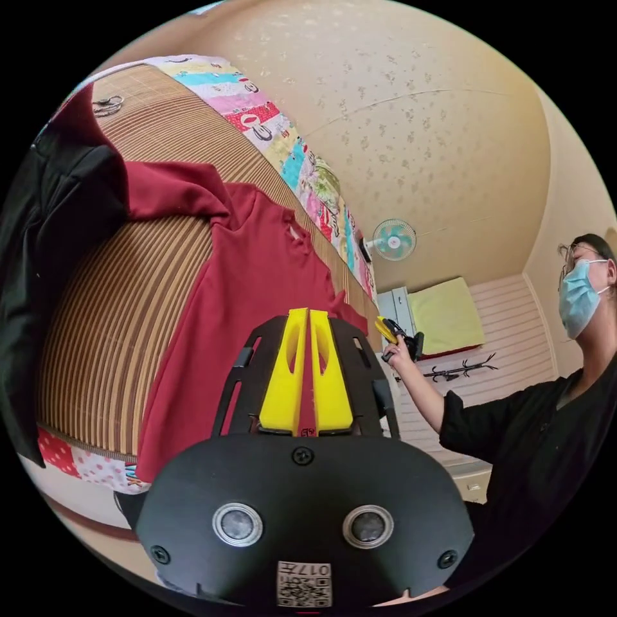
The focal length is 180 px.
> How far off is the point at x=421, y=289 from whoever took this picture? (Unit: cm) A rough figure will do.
The depth is 232 centimeters.
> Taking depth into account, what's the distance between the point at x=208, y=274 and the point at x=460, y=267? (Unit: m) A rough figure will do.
That's roughly 2.67 meters.
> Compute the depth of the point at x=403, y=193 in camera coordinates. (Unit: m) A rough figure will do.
Its depth is about 1.20 meters.
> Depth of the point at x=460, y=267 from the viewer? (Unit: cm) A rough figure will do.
It's about 183 centimeters away.
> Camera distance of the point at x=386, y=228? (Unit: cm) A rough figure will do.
That's 130 centimeters.
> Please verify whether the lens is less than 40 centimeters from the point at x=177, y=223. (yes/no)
Yes
